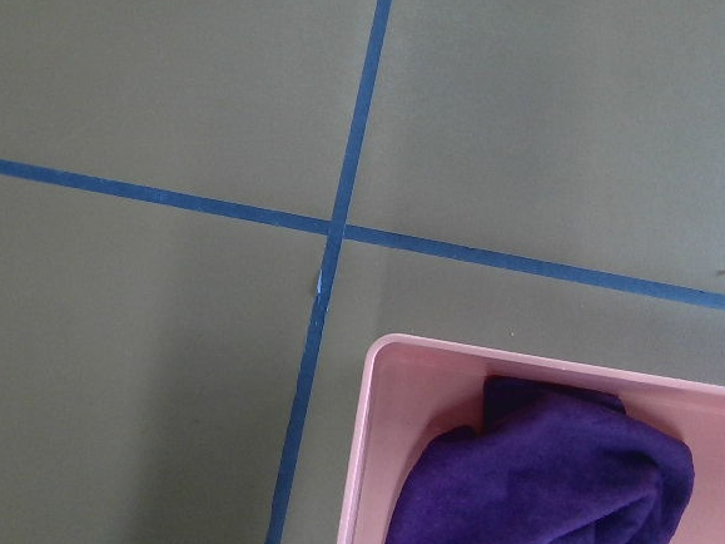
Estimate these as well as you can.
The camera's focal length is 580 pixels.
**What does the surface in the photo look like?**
Plain grey, marked with blue tape

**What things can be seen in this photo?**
A pink bin with a purple cloth inside it, on a grey surface with crossing strips of blue tape.

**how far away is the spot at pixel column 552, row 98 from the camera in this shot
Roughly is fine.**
It's 16 inches away.

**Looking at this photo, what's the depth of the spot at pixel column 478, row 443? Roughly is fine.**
I'd say 13 inches.

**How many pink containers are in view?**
Just one

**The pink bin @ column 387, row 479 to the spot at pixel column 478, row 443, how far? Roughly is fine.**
Estimated: 3 inches.

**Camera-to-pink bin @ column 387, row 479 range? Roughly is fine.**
The camera is 14 inches from the pink bin @ column 387, row 479.

